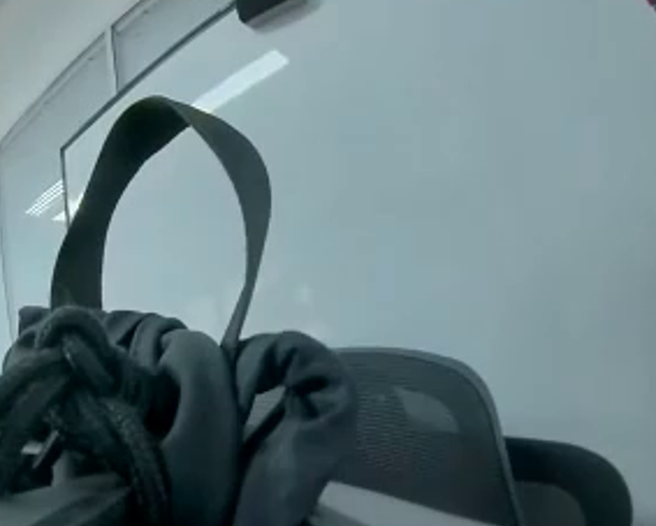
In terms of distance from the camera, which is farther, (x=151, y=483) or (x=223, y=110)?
(x=223, y=110)

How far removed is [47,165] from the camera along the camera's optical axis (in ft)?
4.102

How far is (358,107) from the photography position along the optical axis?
1.611ft

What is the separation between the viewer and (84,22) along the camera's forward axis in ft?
3.835

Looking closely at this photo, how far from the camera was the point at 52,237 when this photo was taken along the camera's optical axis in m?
1.228

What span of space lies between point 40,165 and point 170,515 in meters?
1.845

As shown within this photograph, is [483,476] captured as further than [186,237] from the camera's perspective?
No

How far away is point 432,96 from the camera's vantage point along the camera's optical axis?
460mm

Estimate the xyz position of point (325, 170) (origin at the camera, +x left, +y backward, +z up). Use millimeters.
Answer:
(0, -506, 131)

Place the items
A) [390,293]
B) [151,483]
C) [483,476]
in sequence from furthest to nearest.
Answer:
[390,293]
[483,476]
[151,483]

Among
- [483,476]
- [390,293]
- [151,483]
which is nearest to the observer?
[151,483]

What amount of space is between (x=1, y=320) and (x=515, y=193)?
90.05 inches

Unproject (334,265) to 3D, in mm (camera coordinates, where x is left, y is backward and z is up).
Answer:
(-10, -499, -3)

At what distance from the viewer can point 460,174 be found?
0.449 m

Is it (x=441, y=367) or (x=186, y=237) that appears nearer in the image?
(x=441, y=367)

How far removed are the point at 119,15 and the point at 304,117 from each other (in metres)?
1.249

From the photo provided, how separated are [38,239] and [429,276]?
167.6cm

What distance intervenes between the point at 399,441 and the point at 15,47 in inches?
101.01

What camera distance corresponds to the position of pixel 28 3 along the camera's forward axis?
52.29 inches

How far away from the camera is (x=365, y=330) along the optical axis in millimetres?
481

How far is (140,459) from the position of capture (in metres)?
0.072

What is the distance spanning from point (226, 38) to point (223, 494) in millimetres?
691

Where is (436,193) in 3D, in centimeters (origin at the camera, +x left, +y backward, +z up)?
(-13.7, -45.8, 8.6)
